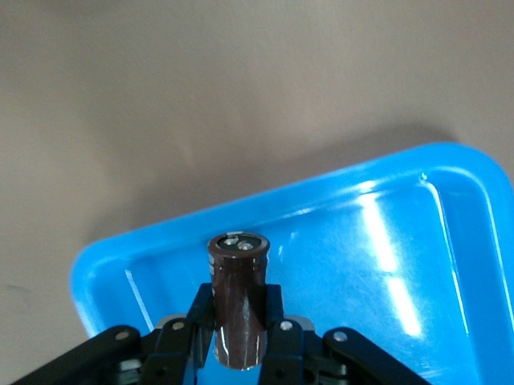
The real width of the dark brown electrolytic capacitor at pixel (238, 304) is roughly 25 mm.
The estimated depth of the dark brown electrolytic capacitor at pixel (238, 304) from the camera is 141 mm.
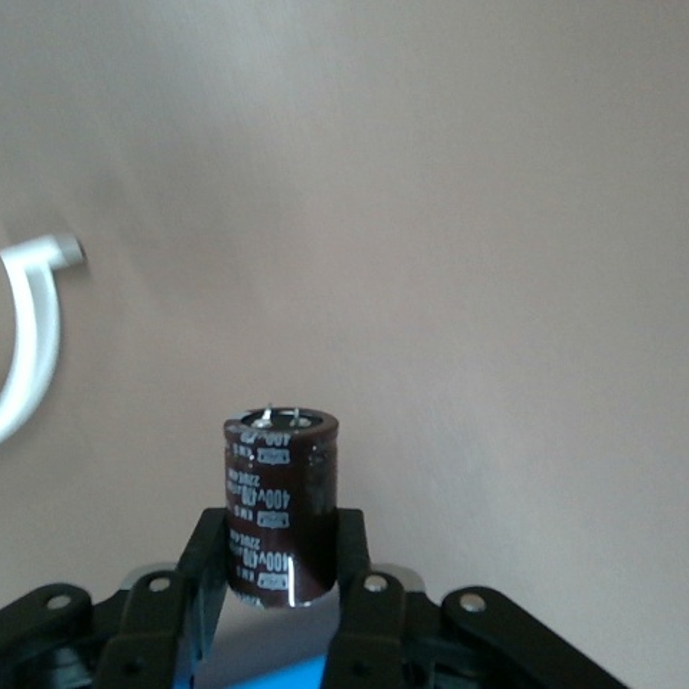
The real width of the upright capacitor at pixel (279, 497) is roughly 28 mm.
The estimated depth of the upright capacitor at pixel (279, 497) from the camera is 135 mm.
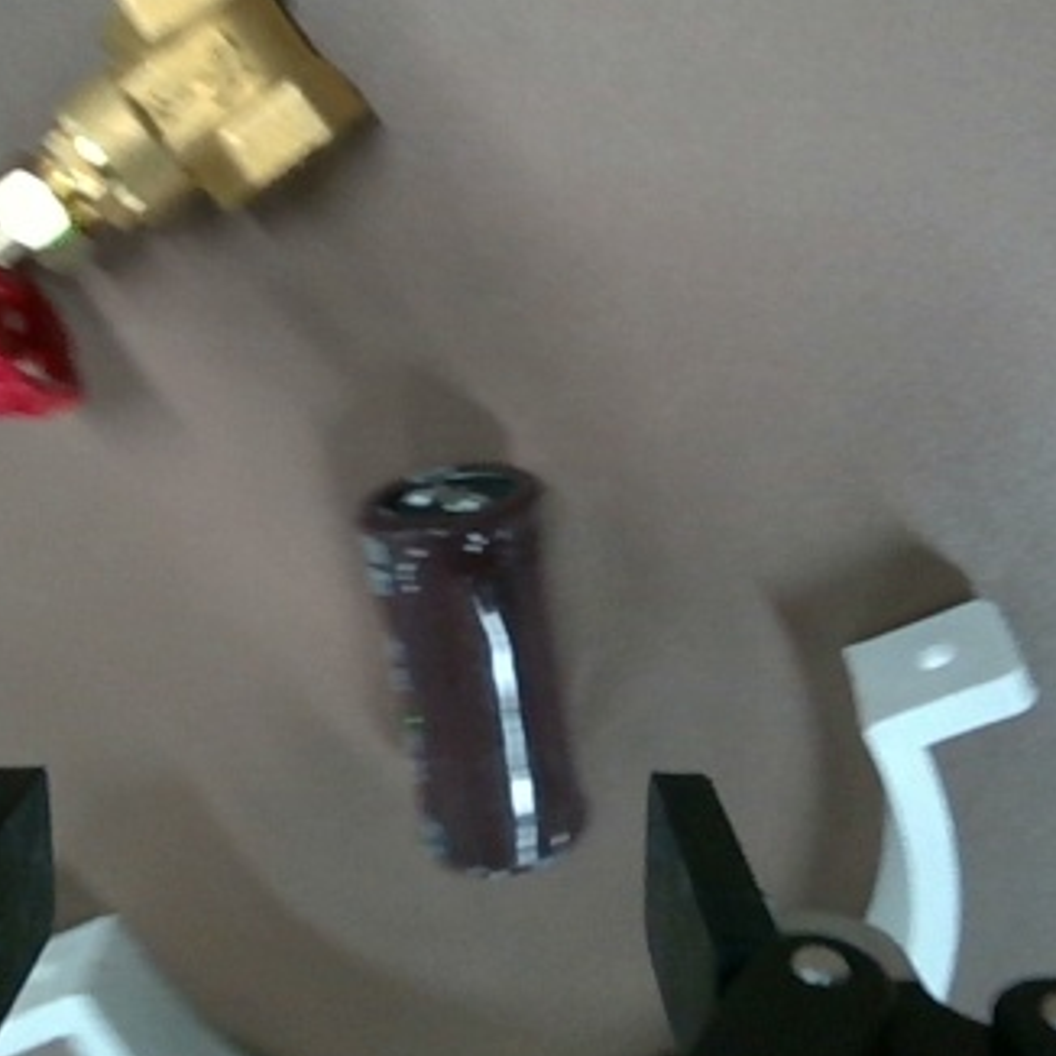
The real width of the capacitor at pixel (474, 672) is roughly 25 mm.
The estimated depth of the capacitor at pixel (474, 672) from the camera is 196 mm.
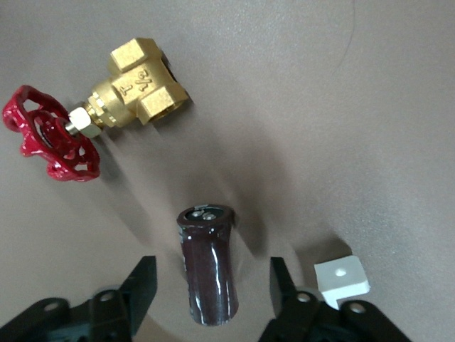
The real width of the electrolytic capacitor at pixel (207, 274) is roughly 24 mm.
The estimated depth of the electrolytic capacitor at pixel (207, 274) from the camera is 140 mm.
